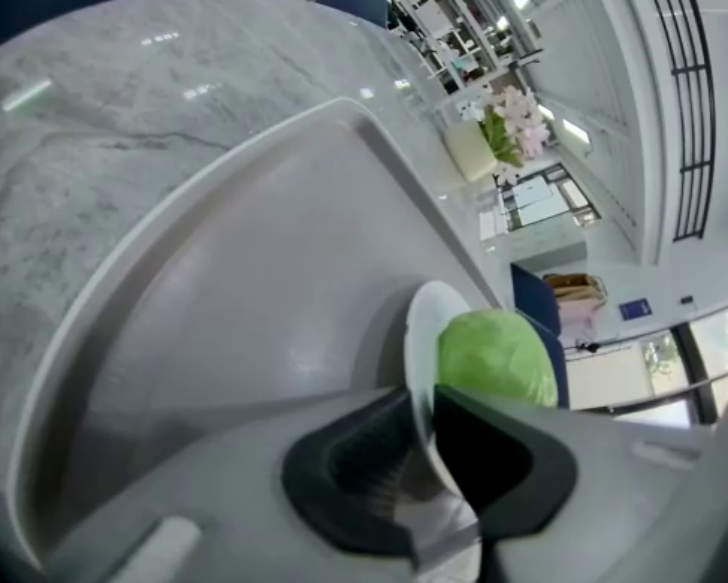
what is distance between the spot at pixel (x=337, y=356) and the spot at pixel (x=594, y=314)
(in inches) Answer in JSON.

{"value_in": 150.3}

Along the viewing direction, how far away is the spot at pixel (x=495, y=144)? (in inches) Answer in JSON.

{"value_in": 13.1}

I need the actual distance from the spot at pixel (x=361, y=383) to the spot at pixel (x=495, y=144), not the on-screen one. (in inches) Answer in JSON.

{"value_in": 18.4}

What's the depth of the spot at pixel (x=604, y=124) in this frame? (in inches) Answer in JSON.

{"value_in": 63.4}

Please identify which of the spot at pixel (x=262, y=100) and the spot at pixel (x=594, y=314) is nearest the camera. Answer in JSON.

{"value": "spot at pixel (x=262, y=100)"}

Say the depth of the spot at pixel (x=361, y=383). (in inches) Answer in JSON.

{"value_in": 4.6}

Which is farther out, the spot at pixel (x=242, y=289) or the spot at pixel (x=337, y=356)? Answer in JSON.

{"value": "spot at pixel (x=337, y=356)"}

